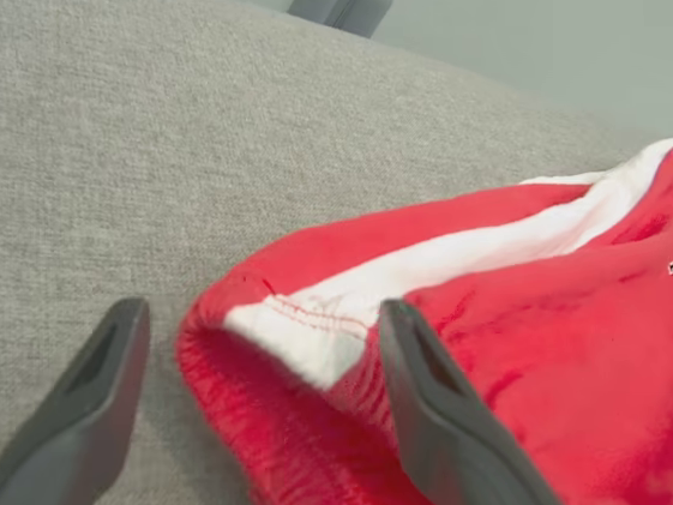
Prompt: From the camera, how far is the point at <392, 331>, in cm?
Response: I'd estimate 9.7 cm.

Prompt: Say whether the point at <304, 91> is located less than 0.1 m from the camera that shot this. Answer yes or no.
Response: no

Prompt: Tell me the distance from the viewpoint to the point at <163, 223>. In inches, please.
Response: Approximately 6.0 in.

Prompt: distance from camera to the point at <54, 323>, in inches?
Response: Estimated at 4.8 in.

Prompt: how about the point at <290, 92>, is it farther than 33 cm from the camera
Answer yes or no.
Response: no

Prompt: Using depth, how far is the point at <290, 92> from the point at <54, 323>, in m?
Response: They're about 0.132 m apart.

